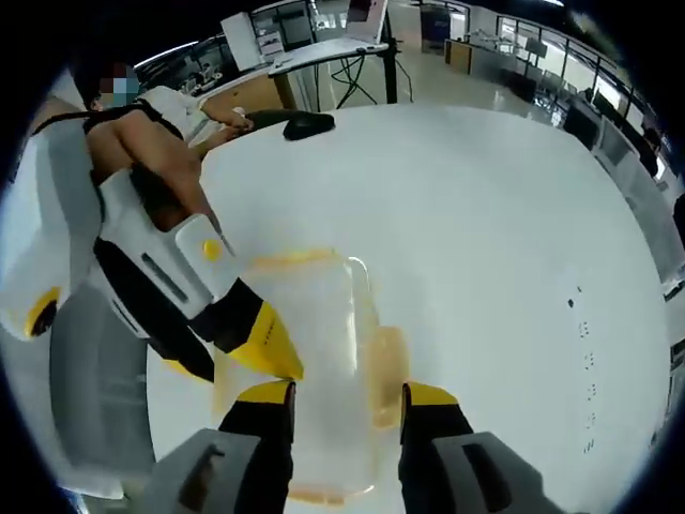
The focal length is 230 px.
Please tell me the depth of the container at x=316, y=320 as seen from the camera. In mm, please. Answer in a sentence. The container at x=316, y=320 has a depth from the camera of 215 mm.
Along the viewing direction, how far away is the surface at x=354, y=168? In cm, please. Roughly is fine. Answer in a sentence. The surface at x=354, y=168 is at a depth of 30 cm.
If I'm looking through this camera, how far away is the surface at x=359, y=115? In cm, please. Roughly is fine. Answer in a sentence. The distance between the lens and the surface at x=359, y=115 is 38 cm.
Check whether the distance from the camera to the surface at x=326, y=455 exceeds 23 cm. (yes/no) no
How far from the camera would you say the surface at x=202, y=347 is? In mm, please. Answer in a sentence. From the lens, the surface at x=202, y=347 is about 128 mm away.
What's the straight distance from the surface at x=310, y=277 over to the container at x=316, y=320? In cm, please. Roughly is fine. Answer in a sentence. In the real scene, the surface at x=310, y=277 and the container at x=316, y=320 are separated by 5 cm, point to point.
